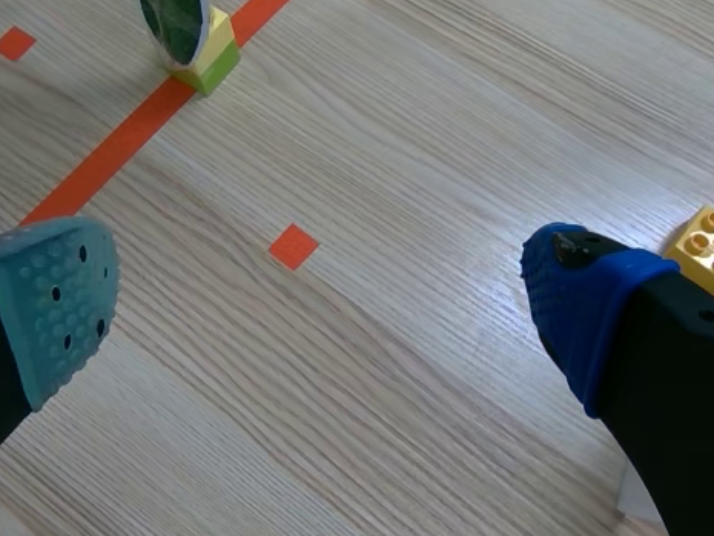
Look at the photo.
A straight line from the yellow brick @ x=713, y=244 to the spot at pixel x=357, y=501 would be 0.21m long.
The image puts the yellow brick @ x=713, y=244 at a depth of 0.29m.
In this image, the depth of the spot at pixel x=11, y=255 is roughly 0.09m.
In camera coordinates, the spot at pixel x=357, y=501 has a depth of 0.28m.
